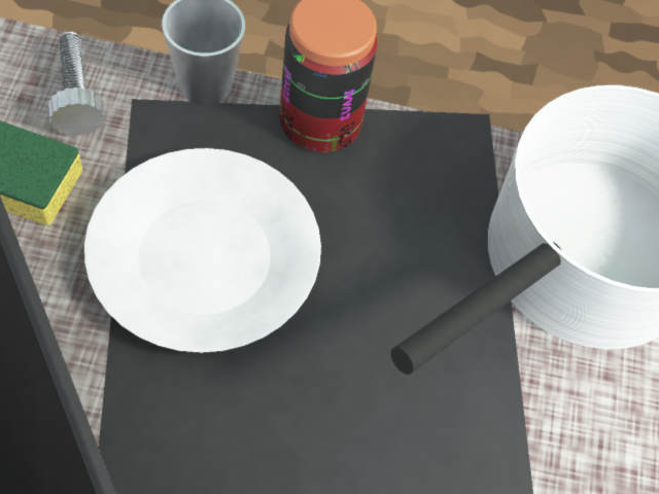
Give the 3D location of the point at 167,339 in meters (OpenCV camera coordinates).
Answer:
(-0.130, 0.074, 0.828)

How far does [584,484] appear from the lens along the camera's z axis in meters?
0.82

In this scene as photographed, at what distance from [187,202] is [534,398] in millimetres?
345

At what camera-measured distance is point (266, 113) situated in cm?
97.1

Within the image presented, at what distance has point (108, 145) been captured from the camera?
93.8 cm

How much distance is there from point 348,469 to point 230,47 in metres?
0.38

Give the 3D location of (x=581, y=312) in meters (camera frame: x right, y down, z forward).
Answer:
(0.205, 0.053, 0.832)

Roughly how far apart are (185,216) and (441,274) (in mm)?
230

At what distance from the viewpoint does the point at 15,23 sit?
998 millimetres

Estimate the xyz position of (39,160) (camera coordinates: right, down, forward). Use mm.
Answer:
(-247, -74, 885)

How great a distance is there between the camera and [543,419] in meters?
0.84

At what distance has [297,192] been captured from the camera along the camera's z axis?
2.963ft

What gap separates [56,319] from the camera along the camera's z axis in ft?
2.79

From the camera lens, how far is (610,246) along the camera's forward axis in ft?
3.04

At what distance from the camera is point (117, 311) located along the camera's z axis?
835mm

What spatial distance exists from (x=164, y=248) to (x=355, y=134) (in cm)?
20.7
